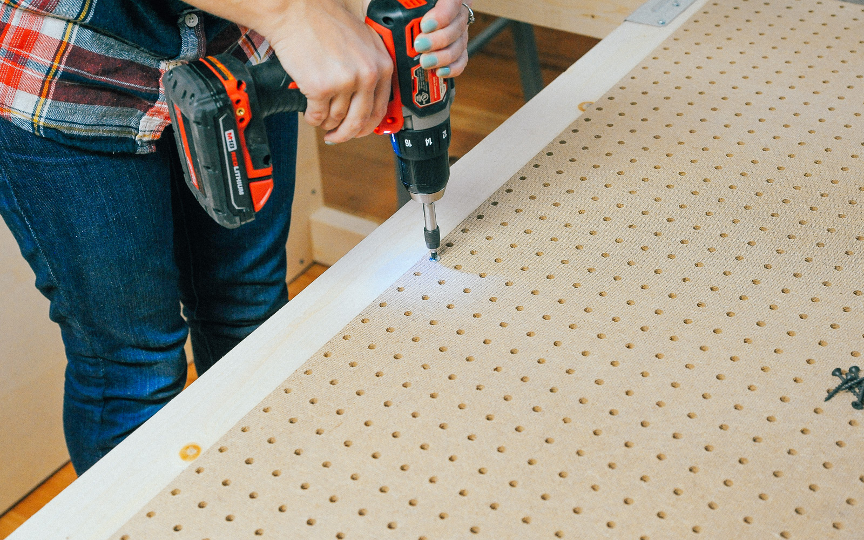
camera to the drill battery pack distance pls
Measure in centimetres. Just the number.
78.2

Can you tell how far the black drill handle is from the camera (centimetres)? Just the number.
80.2

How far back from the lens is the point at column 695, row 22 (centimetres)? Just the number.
117.7

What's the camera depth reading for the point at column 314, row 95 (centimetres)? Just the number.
81.1

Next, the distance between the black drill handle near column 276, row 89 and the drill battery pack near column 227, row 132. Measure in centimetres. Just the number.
4.8

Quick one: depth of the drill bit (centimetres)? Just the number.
89.1

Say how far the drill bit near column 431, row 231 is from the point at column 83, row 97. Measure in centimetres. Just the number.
27.7

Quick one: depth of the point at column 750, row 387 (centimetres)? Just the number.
77.0

